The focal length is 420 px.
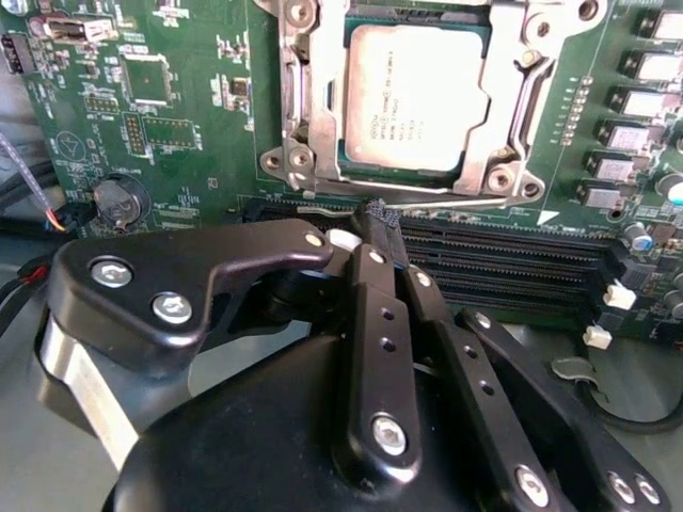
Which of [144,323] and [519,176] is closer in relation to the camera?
[144,323]

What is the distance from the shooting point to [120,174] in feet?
0.562

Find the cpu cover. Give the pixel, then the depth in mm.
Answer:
(312, 107), 138 mm

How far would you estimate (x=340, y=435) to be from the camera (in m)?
0.064

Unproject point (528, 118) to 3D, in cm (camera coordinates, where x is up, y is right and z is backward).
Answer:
(4.2, 5.9, -13.2)

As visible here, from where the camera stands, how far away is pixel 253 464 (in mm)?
58

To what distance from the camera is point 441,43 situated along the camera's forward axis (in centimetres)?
12.1

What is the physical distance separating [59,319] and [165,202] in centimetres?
11.4

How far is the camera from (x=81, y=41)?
0.131 meters

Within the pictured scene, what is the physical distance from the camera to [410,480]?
61 mm

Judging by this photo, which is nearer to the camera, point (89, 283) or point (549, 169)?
point (89, 283)

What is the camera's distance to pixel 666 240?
152 mm

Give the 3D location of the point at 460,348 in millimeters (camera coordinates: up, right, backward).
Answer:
(-21, 27, -94)

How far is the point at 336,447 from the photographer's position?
64 mm

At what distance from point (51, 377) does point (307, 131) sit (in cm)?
10.3

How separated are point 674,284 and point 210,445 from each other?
0.180 metres

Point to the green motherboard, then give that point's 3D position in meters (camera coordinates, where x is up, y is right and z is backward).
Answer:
[193, 160], at (0.036, -0.057, -0.164)

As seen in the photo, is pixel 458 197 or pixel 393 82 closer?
pixel 393 82

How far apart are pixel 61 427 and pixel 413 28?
0.167 m

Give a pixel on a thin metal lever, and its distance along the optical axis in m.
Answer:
(463, 202), 0.151 m
